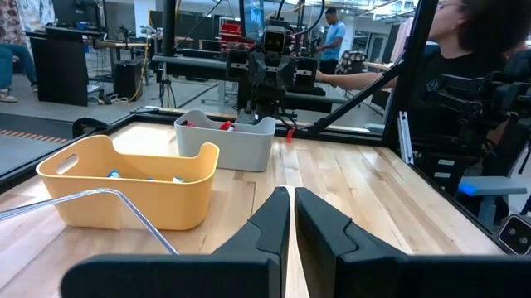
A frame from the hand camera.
The planar move that aligns the end effector with the orange bin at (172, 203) is 12.5 cm left and 11.2 cm down.
